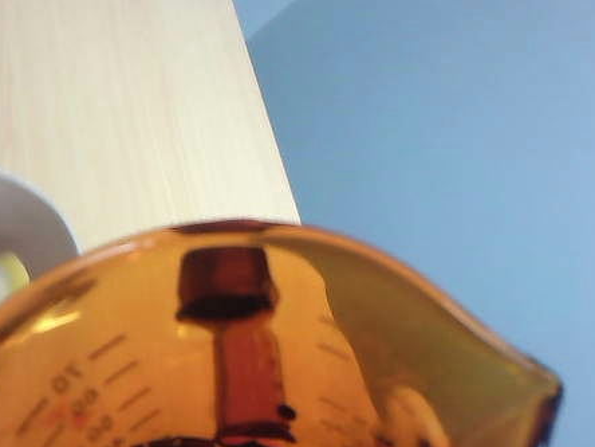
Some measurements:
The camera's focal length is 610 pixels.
What depth would a depth sensor at the camera report for point (x=441, y=8) (metres)? Answer: approx. 1.92 m
Judging from the image, how far is point (x=334, y=27) from point (x=566, y=435) (metres)? Answer: approx. 1.52 m
Compute the depth of point (x=497, y=43) in camera coordinates. Measure in metres. Answer: approx. 1.76 m
How far off is point (x=334, y=27) from whoever took this picture (metres)? Answer: approx. 2.21 m
Tell me whether point (x=413, y=168) is closer to the camera than point (x=566, y=435). Reply YES or NO. Answer: NO
How far off is point (x=395, y=82) from whoever took this picture (metres)? Answer: approx. 1.97 m
Tell me the distance from the viewpoint to point (x=527, y=129). Measure in metres. Answer: approx. 1.65 m
